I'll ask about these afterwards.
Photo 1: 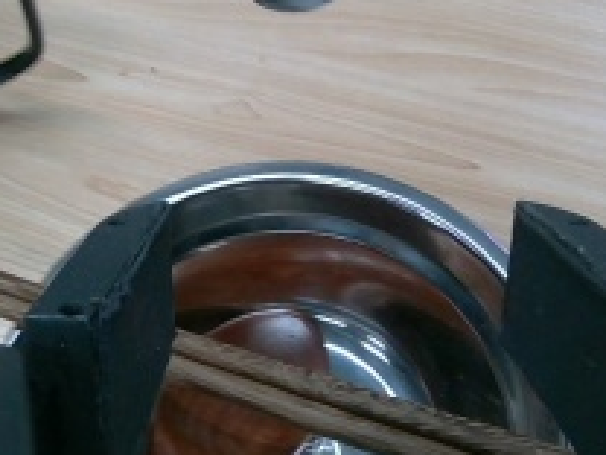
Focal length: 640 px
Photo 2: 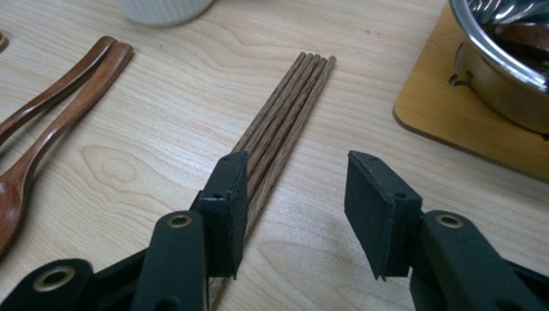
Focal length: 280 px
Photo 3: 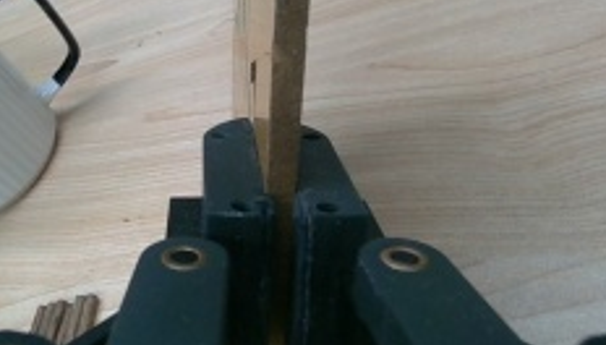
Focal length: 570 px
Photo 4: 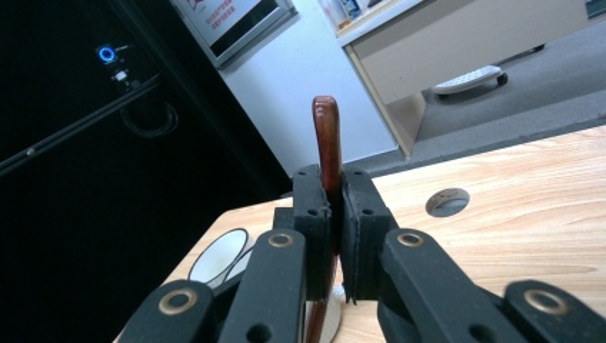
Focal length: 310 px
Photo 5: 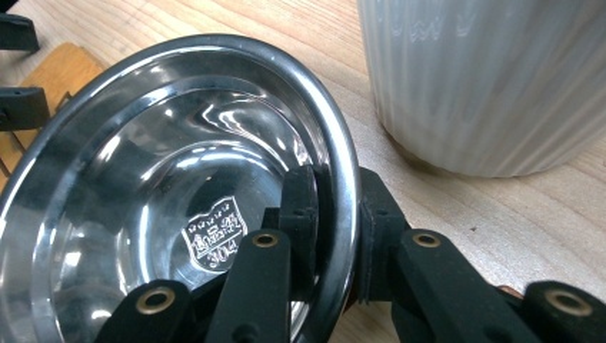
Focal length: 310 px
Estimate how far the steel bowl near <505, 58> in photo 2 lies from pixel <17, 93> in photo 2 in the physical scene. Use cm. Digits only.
29.3
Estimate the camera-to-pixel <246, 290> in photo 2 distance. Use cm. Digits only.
12.6
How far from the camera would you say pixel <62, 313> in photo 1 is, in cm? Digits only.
6.9
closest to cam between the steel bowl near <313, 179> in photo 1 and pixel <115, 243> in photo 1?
pixel <115, 243> in photo 1
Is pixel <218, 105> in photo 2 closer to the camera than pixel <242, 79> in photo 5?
No
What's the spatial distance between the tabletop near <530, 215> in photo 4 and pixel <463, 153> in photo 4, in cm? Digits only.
122.5
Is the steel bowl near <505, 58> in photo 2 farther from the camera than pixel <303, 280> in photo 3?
Yes
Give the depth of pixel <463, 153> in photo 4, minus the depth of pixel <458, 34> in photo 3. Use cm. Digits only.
114.3
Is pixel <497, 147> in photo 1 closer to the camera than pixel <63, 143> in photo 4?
Yes
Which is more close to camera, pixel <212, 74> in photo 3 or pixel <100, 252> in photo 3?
pixel <100, 252> in photo 3
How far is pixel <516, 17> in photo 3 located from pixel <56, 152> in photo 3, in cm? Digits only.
23.3
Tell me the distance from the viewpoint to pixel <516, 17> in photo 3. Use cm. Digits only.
24.1
